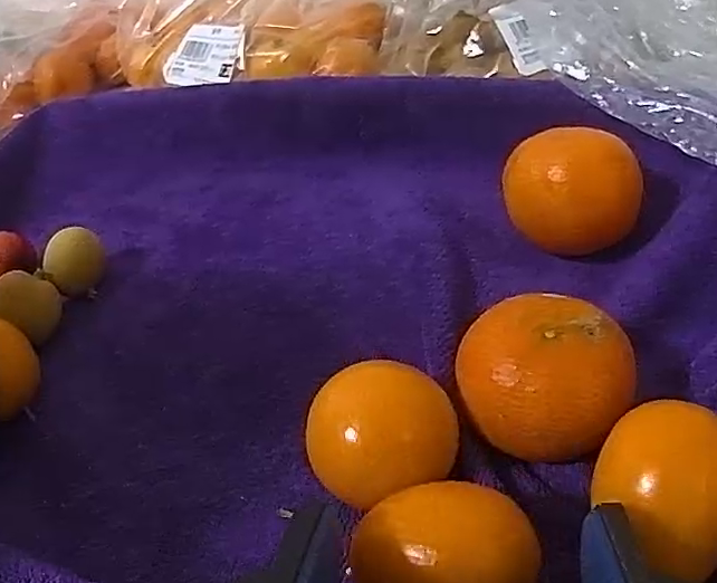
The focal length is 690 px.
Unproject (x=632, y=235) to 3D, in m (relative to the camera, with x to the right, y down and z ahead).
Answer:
(0.083, -0.018, 0.197)

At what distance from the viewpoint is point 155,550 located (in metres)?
0.158

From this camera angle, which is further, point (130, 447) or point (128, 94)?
point (128, 94)

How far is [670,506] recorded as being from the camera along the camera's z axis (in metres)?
0.112

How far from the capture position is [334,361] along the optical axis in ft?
0.630

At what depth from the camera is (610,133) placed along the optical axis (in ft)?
0.701

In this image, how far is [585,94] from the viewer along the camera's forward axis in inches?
8.57

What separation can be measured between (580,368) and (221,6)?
31.1 cm

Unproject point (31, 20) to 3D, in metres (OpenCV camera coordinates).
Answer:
(-0.216, -0.175, 0.386)

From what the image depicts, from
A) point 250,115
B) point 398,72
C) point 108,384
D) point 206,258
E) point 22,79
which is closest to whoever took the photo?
point 108,384

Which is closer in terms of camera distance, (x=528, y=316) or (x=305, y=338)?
(x=528, y=316)

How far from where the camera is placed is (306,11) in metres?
0.334

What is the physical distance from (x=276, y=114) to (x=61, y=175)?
11.2cm

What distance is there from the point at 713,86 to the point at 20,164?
29.5 centimetres

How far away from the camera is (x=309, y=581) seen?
93 millimetres

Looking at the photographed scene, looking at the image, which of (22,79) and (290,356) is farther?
(22,79)

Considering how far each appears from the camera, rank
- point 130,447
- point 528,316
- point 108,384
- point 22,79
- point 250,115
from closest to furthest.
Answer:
1. point 528,316
2. point 130,447
3. point 108,384
4. point 250,115
5. point 22,79

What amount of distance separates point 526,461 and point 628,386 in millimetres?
28

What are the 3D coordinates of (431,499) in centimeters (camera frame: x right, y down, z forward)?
(1.3, 3.9, 12.4)

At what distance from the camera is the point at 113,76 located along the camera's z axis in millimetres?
409

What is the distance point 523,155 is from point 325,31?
164 mm

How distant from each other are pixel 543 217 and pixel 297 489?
10.5 cm

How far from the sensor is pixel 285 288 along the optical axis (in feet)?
0.729
